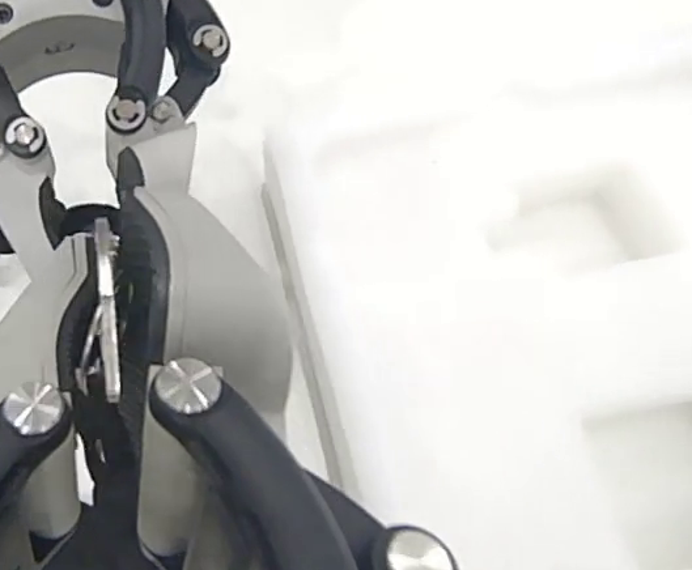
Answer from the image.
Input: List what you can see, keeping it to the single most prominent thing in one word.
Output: Gripper
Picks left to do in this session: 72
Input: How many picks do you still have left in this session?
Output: I have 72 picks left in this session.
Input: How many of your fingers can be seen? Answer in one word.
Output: Two
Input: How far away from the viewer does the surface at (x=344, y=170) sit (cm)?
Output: About 26 centimetres.
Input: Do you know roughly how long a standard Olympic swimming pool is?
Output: A standard Olympic swimming pool is 50 metres long.
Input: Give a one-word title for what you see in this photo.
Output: Grasp
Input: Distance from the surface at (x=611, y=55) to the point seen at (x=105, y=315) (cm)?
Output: About 25 centimetres.
